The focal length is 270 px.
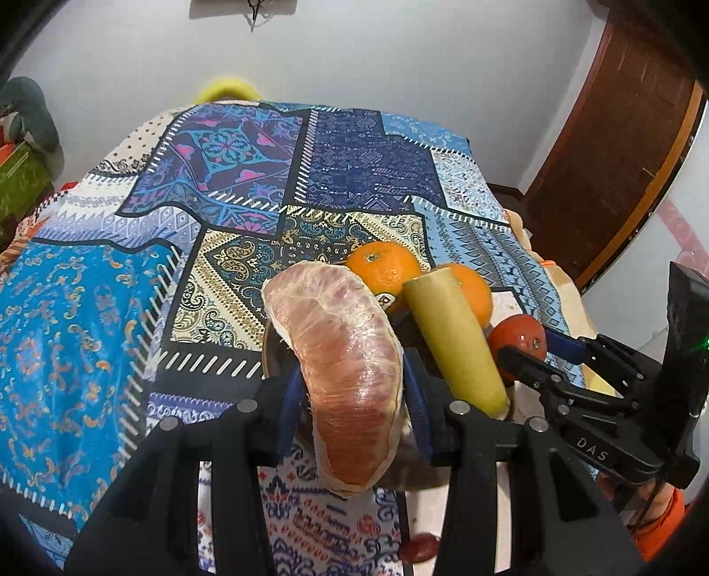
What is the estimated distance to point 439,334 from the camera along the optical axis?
15.6 cm

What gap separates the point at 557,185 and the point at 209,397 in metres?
2.225

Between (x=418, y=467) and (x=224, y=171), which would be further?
(x=224, y=171)

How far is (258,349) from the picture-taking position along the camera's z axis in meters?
0.178

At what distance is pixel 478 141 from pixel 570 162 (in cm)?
76.2

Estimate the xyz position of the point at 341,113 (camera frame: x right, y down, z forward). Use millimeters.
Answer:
(-25, -312, 423)

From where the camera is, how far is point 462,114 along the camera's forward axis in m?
1.212

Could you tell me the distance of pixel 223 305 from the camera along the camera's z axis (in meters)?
0.191

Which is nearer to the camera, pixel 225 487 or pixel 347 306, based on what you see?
pixel 225 487

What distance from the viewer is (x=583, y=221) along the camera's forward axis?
132.7 cm

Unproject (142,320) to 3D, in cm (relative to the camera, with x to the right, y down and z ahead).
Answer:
(-15.0, 2.4, 14.9)

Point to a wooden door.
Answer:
(621, 146)

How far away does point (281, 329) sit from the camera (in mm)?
119

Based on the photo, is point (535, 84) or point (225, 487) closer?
point (225, 487)

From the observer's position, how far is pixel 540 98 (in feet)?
3.827

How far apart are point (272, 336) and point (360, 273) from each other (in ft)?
0.246

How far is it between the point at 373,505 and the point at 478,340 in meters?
0.124

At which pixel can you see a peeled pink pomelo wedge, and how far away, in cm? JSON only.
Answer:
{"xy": [344, 377], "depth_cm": 10.0}

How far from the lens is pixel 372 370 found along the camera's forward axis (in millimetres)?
100
